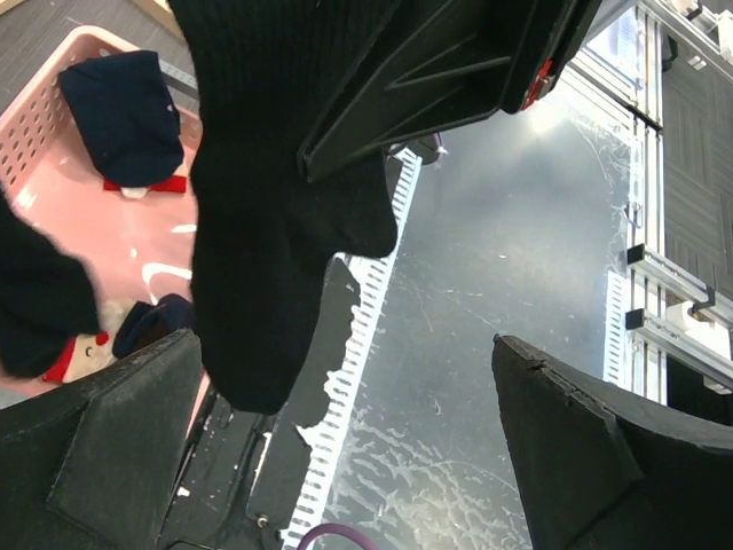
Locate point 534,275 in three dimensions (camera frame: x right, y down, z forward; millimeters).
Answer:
(224, 1, 668)

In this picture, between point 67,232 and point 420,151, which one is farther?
point 420,151

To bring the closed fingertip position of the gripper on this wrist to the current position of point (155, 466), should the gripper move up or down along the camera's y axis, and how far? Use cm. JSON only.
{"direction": "down", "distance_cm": 2.5}

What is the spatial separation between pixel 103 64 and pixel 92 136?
0.058 m

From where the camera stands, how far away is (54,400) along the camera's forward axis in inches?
3.44

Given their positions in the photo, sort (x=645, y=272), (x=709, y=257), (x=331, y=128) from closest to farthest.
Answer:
(x=331, y=128), (x=645, y=272), (x=709, y=257)

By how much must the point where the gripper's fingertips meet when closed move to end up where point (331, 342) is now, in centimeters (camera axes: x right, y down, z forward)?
(-2.9, 4.9, 34.9)

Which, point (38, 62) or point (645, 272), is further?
point (645, 272)

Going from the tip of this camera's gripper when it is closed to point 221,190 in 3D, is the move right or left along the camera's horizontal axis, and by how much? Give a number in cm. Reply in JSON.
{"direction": "left", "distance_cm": 4.2}

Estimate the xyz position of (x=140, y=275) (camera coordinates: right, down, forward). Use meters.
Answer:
(-0.199, 0.001, 0.428)

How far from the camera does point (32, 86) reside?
36.0cm

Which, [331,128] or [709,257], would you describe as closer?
[331,128]

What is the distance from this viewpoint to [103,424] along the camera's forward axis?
3.51 inches

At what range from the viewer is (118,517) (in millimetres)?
95

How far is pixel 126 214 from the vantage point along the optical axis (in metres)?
0.440

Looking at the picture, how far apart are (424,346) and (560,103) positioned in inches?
20.90

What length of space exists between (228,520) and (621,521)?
39.5 centimetres

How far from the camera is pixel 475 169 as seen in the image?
2.238ft

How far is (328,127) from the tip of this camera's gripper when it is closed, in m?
0.065

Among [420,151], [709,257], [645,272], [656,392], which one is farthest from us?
[709,257]

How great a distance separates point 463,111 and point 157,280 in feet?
1.118

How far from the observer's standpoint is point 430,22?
0.466 feet

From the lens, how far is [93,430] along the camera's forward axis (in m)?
0.086

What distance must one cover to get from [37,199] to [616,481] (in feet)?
1.542

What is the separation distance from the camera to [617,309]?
727mm

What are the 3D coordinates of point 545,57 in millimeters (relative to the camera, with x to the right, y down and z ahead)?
(60, -73, 167)

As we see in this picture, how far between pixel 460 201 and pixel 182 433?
0.563 m
